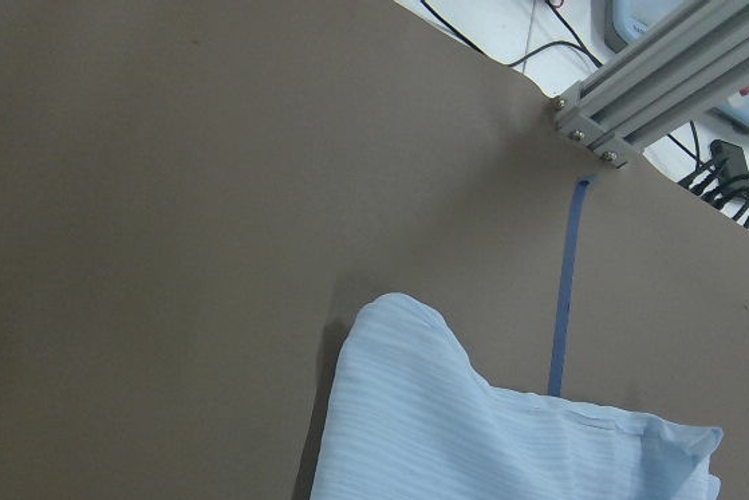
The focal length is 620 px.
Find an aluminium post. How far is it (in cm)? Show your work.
Position in the image: (647, 95)
Endpoints: (640, 40), (690, 119)
Apparent size = √((690 - 640)² + (119 - 40)²) = 93 px
Real size ≈ 6.3 cm
Depth = focal length · real size / apparent size = 620 · 6.3 / 93 = 42.0 cm
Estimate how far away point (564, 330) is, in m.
0.406
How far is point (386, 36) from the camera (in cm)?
41.5
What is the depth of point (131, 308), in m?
0.291
